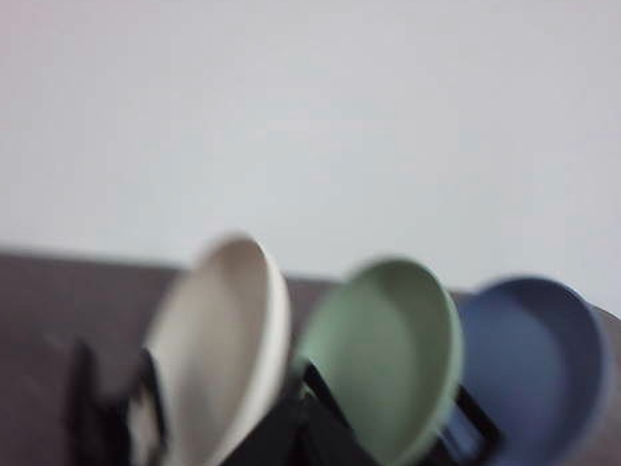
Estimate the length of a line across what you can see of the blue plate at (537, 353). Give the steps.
Real span ≈ 13.6 cm
Edge pixels: (466, 388), (607, 370)
Span in the image = √((607 - 466)² + (388 - 370)²) = 142 px
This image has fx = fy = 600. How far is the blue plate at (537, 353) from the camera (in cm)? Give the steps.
Distance = focal length · real span / span in the image = 600 · 13.6 / 142 = 57.5 cm
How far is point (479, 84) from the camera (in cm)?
80.4
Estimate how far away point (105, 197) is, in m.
0.719
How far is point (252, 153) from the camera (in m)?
0.750
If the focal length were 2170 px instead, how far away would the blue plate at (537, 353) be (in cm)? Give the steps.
Distance = focal length · real span / span in the image = 2170 · 13.6 / 142 = 207.8 cm
